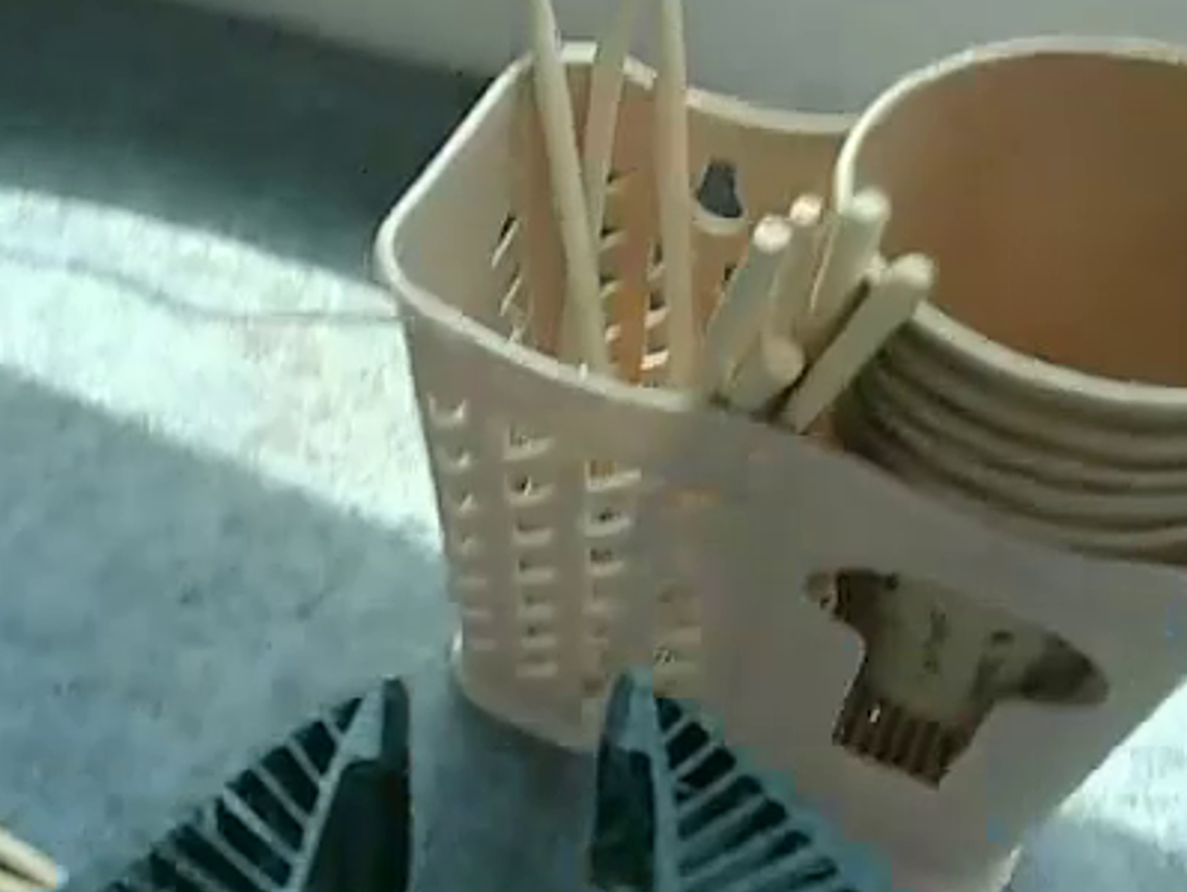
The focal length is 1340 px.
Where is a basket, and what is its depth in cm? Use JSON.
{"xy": [630, 526], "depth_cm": 24.0}
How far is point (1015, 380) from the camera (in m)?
0.168
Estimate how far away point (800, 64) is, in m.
0.431
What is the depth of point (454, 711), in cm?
34.1
